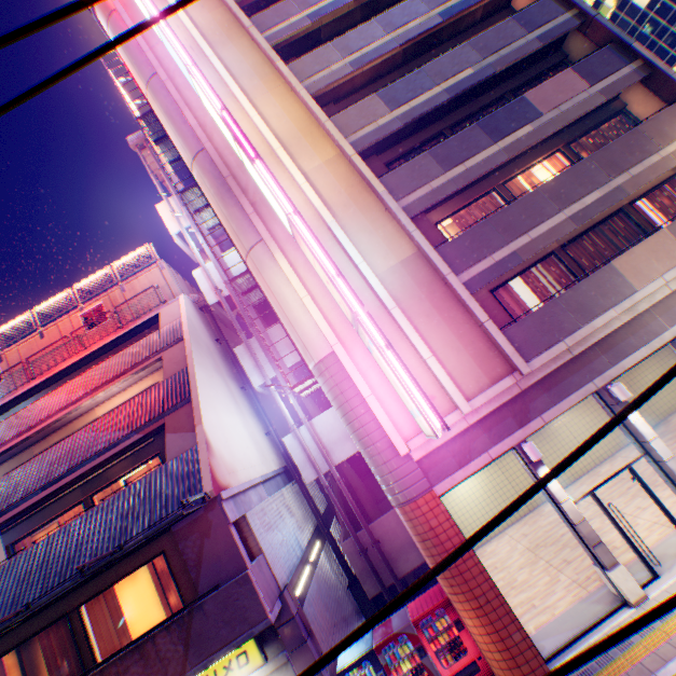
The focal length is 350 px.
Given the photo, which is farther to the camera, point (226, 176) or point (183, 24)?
point (183, 24)

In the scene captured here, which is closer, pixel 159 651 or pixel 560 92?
pixel 159 651

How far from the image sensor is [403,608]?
31.4ft

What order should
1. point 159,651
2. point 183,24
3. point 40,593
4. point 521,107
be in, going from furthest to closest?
point 183,24 → point 521,107 → point 40,593 → point 159,651

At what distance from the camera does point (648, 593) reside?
8232 mm

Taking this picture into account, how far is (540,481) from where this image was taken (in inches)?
63.5

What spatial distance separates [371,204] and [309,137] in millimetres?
3592

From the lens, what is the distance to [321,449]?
45.6ft

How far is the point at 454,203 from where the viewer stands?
1257cm

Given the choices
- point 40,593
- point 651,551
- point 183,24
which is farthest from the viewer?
point 183,24

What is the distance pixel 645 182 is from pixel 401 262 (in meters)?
7.89

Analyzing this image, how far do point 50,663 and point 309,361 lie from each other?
425 inches

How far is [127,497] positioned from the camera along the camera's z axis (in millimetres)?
9538

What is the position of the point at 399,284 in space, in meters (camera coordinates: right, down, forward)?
(1.89, -1.66, 10.63)

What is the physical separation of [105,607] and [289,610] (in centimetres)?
544

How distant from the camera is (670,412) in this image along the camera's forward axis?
1600cm

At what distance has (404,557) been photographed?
13064 millimetres

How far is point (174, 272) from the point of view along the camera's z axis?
762 inches

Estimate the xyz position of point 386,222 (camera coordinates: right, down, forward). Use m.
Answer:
(1.57, -3.75, 11.23)

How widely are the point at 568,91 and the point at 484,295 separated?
7665 mm

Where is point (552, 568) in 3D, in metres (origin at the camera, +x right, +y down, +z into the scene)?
(6.79, 7.31, 10.99)

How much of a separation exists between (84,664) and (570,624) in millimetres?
12624

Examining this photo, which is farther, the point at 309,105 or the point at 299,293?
the point at 309,105
